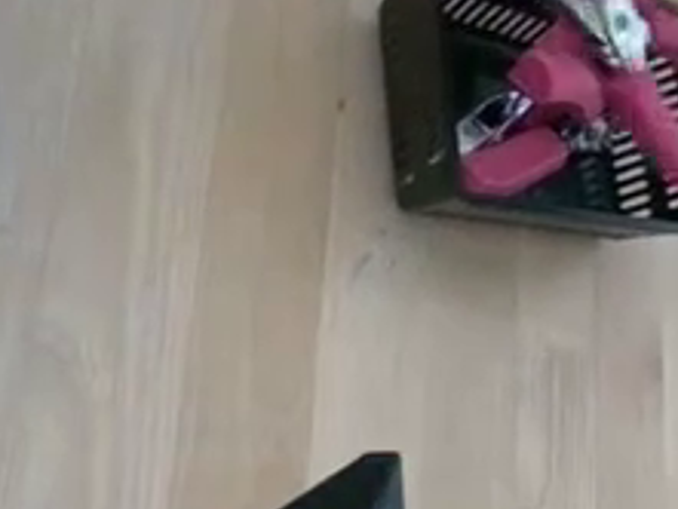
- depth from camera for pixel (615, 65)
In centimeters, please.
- Close to 38.1 centimetres.
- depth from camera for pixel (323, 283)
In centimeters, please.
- Close to 36.2 centimetres.
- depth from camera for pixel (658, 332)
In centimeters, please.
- Close to 46.2 centimetres.
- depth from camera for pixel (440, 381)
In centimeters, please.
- Close to 38.0 centimetres.
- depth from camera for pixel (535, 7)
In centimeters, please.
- Close to 42.5 centimetres.
